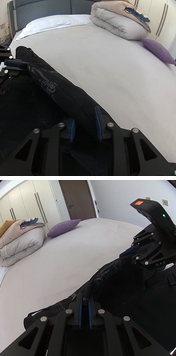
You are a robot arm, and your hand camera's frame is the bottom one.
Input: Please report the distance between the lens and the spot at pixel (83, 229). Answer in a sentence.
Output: Along the camera's viewing axis, the spot at pixel (83, 229) is 30.4 in out.
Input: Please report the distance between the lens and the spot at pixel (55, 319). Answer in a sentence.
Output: Along the camera's viewing axis, the spot at pixel (55, 319) is 2.5 in out.
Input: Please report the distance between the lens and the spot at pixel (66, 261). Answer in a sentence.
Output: Along the camera's viewing axis, the spot at pixel (66, 261) is 15.4 in out.
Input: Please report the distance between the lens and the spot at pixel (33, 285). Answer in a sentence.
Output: Along the camera's viewing axis, the spot at pixel (33, 285) is 12.4 in out.
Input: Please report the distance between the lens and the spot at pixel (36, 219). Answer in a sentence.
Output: Along the camera's viewing axis, the spot at pixel (36, 219) is 33.9 in out.
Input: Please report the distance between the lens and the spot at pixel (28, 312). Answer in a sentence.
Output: Along the camera's viewing axis, the spot at pixel (28, 312) is 8.4 in out.
